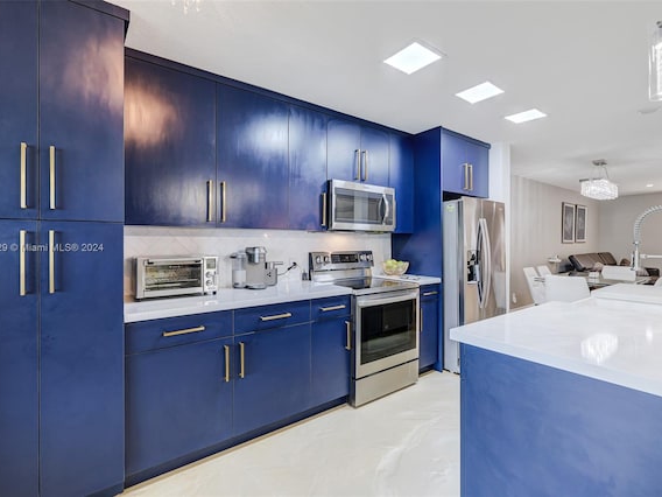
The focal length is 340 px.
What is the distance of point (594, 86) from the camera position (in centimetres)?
251

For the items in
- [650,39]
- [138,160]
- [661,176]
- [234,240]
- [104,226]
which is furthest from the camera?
[661,176]

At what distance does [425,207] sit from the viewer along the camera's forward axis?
3.45 metres

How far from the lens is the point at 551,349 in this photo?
1087mm

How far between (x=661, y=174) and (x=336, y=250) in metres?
6.51

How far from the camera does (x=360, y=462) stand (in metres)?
1.92

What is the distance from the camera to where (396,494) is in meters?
1.69

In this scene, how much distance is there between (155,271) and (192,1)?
1.44m

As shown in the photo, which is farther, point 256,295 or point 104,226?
point 256,295

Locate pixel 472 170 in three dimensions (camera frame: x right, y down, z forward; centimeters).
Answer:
(151, -83, 362)

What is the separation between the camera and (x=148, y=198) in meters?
2.01

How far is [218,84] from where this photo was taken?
7.44ft

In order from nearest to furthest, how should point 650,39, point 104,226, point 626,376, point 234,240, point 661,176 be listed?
point 626,376 < point 650,39 < point 104,226 < point 234,240 < point 661,176

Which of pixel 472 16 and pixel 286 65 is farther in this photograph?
pixel 286 65

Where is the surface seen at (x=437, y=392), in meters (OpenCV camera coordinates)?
(0.89, 1.21, 2.83)

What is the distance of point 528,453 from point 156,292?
198 centimetres

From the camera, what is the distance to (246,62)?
210 cm

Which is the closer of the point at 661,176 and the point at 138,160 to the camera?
the point at 138,160

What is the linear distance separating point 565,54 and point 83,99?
2644mm

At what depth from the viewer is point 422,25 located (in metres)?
1.76

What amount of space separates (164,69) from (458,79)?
193 cm

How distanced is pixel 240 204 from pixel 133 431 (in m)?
1.45

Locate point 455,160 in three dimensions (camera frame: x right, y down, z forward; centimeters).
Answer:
(127, -90, 346)
